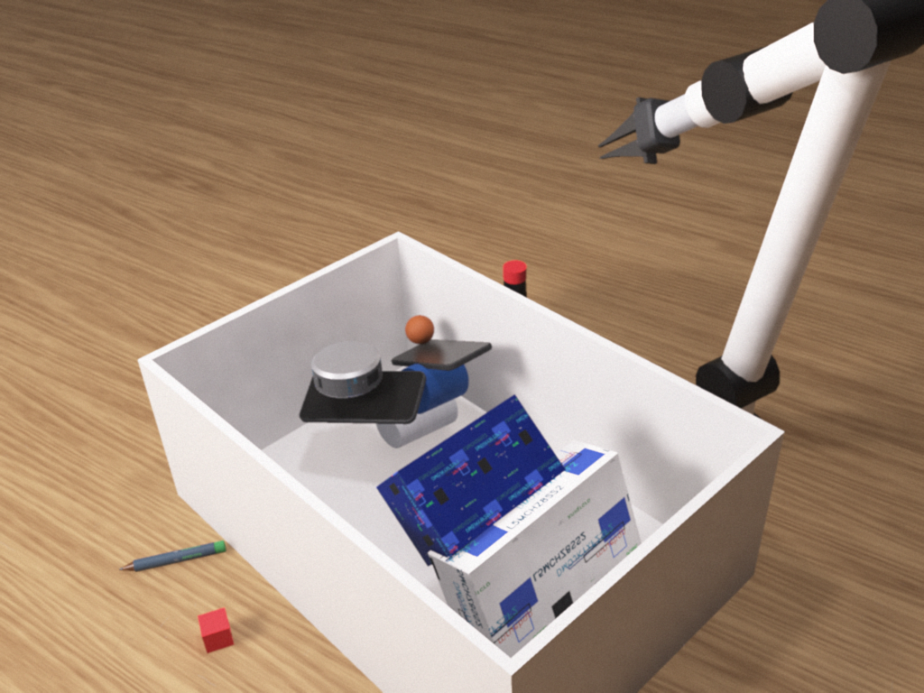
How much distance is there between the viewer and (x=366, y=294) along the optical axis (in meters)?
1.333

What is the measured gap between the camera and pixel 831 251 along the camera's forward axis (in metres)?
1.671

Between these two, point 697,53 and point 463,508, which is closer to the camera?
point 463,508

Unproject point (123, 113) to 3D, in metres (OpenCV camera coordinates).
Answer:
(-0.798, -0.549, 2.282)

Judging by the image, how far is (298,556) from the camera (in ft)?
3.339

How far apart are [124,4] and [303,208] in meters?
1.539

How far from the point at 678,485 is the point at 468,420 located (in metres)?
0.333

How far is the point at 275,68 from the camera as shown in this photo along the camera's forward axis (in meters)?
2.482

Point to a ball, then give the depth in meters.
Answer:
[420,329], 1.291 meters

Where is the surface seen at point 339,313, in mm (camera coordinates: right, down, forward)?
(-165, -45, 1311)

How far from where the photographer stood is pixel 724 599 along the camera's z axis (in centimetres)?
107.5

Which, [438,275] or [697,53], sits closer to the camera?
[438,275]

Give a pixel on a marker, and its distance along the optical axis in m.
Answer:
[176,557], 1.155 m

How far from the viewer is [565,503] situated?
0.974 metres

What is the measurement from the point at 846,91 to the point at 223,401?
2.621 ft

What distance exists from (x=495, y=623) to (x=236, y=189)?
1260mm

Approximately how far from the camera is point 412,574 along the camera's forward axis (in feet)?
3.713

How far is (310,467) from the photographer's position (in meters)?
1.283

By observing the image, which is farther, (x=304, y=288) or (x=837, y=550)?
(x=304, y=288)
